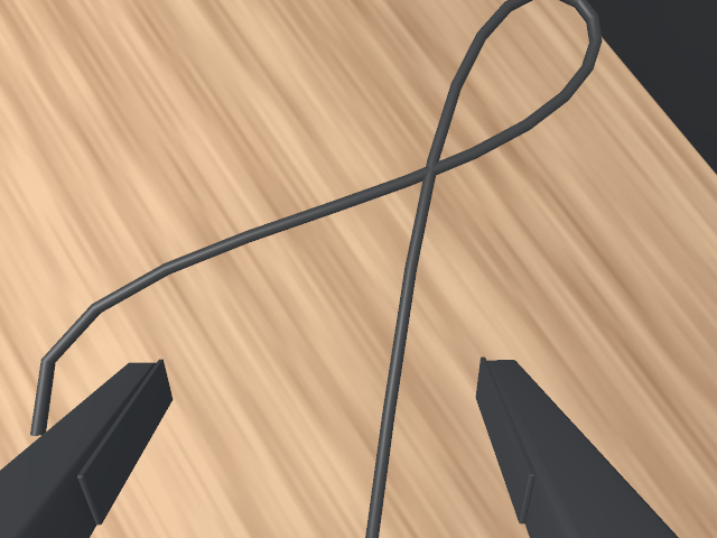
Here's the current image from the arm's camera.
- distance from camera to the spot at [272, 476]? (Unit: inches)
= 5.1
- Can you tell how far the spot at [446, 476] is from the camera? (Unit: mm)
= 128
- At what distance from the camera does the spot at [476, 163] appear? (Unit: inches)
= 5.5
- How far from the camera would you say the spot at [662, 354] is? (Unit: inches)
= 5.2
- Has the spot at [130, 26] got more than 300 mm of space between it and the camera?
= No.
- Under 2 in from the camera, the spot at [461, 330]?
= No.
